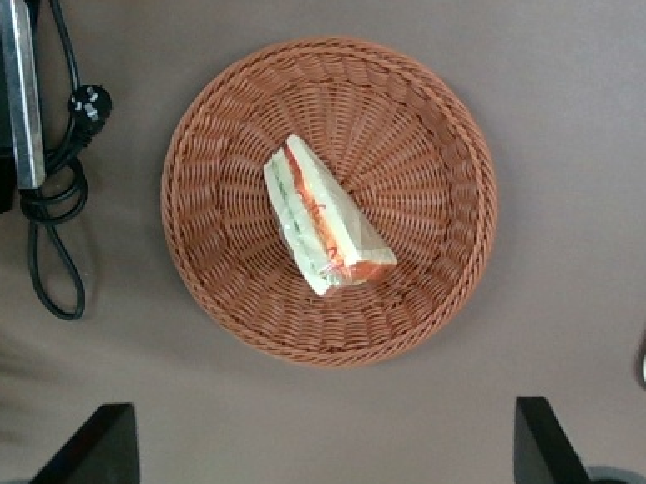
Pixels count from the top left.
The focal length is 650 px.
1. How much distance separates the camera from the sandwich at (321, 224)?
52.4 centimeters
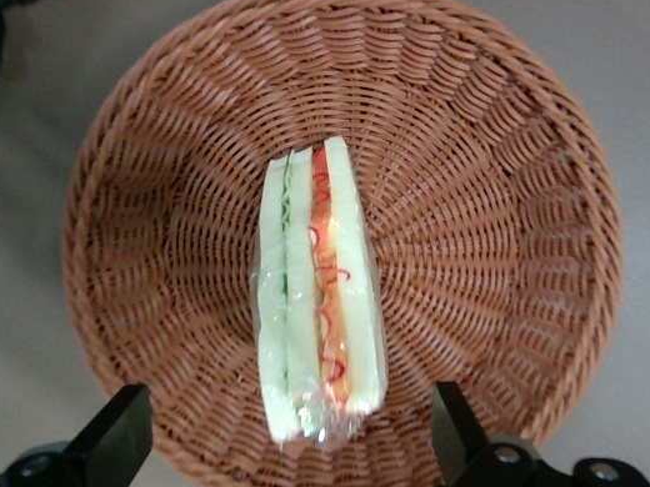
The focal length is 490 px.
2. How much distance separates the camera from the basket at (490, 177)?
27.8 centimeters
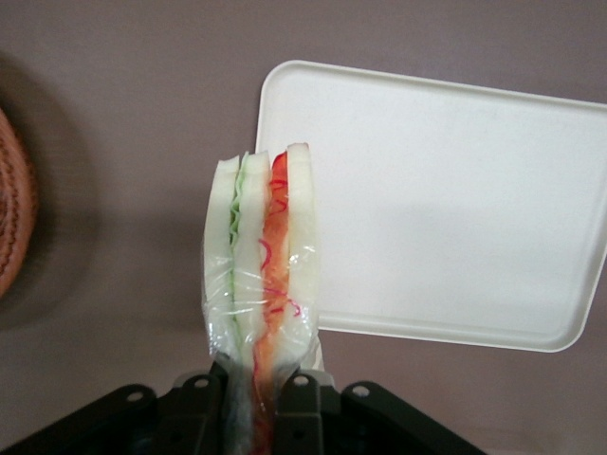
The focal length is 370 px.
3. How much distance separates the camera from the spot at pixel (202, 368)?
42.1 centimeters
